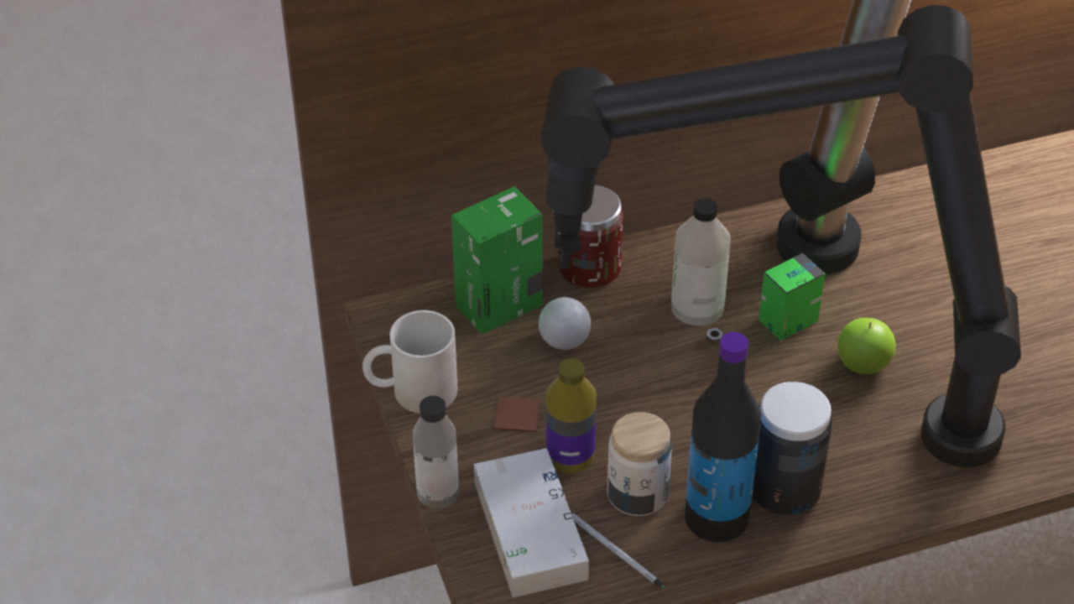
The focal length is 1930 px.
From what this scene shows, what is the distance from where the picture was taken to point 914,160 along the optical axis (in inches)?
114.77

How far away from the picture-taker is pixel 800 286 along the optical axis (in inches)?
95.87

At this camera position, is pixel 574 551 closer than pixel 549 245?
Yes

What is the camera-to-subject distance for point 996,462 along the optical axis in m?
2.346

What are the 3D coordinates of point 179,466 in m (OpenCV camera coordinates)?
(-0.624, 0.287, 3.371)

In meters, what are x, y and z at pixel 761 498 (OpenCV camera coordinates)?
(0.265, 0.232, 2.283)

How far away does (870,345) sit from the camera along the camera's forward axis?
240.1 centimetres

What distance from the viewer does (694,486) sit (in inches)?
87.29

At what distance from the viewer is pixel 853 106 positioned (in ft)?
7.759

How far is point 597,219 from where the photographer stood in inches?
97.54

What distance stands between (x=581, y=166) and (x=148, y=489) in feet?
5.014

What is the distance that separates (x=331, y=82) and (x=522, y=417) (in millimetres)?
489

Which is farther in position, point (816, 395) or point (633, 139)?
point (633, 139)

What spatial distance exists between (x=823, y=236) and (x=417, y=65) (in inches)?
22.78

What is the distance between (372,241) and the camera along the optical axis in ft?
8.742

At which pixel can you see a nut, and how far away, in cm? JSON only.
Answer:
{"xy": [716, 333], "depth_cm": 249.2}

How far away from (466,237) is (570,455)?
308mm

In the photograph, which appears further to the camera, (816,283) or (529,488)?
(816,283)
